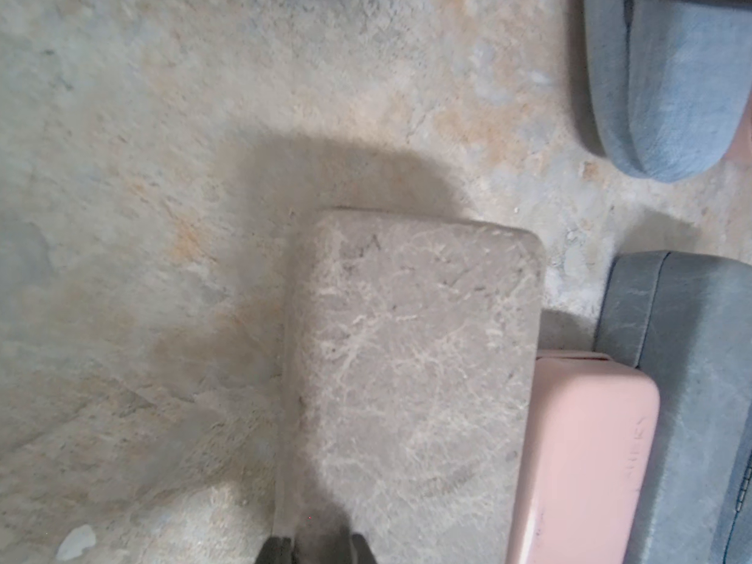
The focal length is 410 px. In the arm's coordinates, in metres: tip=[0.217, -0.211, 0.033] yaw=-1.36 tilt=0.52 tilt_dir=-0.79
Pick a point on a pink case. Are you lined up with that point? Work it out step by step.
Pink case: pixel (594, 399)
Going straight down, the gripper lands at: (317, 548)
Offset right in the image ≈ 0.088 m
Offset up in the image ≈ 0.021 m
Image right, in the arm's axes = (cos(yaw), sin(yaw)) = (cos(-1.36), sin(-1.36)) = (0.209, -0.978)
Image up, in the arm's axes = (-sin(yaw), cos(yaw)) = (0.978, 0.209)
Move = offset right · image right + offset up · image up = 0.088 · (0.209, -0.978) + 0.021 · (0.978, 0.209) = (0.039, -0.082) m
New position = tip + move = (0.217, -0.211) + (0.039, -0.082) = (0.256, -0.293) m
Length of the move = √(0.039² + (-0.082)²) = 0.091 m
Lined up (within 0.02 m)? 0.091 ≥ 0.02, so no
